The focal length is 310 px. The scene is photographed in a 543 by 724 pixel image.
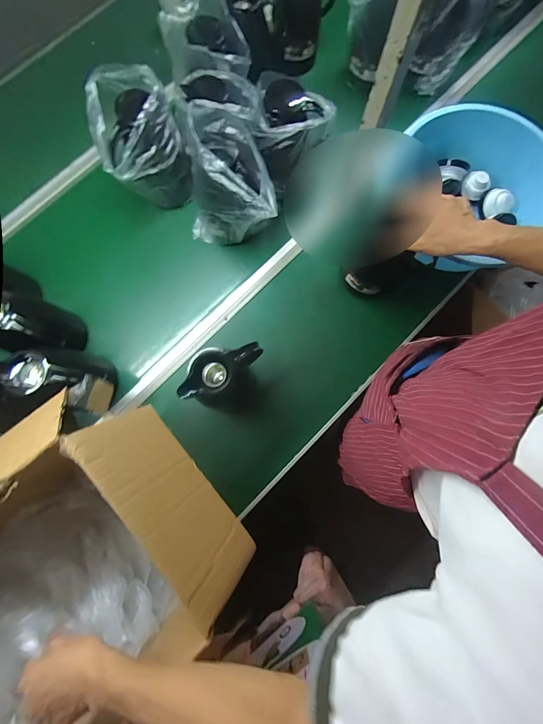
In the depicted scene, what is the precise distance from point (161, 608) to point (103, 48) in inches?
50.33

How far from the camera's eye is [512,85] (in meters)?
0.976

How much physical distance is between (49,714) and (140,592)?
0.195 metres

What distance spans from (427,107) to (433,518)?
0.961 meters

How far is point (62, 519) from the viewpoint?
1.744 ft

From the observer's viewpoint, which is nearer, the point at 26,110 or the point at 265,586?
the point at 265,586

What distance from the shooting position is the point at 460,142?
682 mm

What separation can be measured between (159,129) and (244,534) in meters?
0.744

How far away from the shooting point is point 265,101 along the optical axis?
1.917ft

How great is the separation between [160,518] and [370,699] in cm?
30.7

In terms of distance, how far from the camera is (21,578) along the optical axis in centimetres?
51.6

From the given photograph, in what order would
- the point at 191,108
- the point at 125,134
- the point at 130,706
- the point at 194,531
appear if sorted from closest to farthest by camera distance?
1. the point at 130,706
2. the point at 194,531
3. the point at 191,108
4. the point at 125,134

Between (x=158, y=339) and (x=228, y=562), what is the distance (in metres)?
0.747

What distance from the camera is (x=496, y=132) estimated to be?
65.8 centimetres

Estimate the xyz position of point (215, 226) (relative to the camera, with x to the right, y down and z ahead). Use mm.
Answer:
(-123, -298, 685)

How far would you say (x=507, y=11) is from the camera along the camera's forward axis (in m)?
0.747

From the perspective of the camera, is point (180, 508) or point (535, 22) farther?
point (535, 22)

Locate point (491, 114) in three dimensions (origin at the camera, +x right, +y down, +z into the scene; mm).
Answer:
(452, -510, 641)

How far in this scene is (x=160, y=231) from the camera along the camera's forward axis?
0.828 meters

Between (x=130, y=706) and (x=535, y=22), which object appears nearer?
(x=130, y=706)

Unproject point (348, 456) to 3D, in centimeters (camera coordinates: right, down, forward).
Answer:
(16.5, 20.3, 66.8)

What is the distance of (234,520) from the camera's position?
1.600 ft

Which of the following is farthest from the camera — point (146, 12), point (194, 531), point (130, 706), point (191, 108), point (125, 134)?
point (146, 12)
